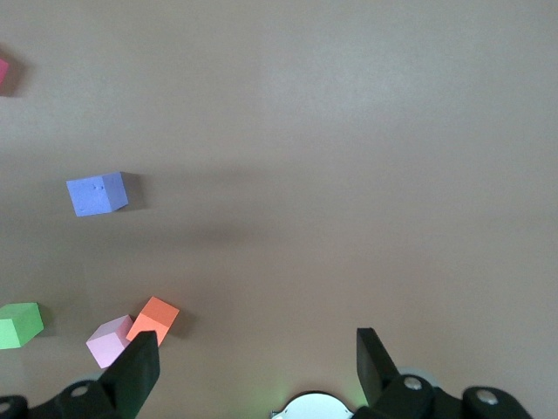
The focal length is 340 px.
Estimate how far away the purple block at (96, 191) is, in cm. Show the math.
Real span ≈ 5.9 cm
Edges: (94, 177), (101, 213)
Apparent span = sqrt((101 - 94)^2 + (213 - 177)^2) = 37 px
Depth = focal length * real span / apparent span = 340 * 5.9 / 37 = 54.2 cm
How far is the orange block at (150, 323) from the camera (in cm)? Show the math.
Real span ≈ 5.8 cm
Edges: (138, 316), (166, 332)
Apparent span = sqrt((166 - 138)^2 + (332 - 316)^2) = 32 px
Depth = focal length * real span / apparent span = 340 * 5.8 / 32 = 61.6 cm
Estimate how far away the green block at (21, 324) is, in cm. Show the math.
Real span ≈ 8.0 cm
Edges: (21, 303), (21, 346)
Apparent span = 346 - 303 = 43 px
Depth = focal length * real span / apparent span = 340 * 8.0 / 43 = 63.3 cm
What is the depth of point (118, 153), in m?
0.58
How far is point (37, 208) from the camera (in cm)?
61.9
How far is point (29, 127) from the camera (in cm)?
57.7
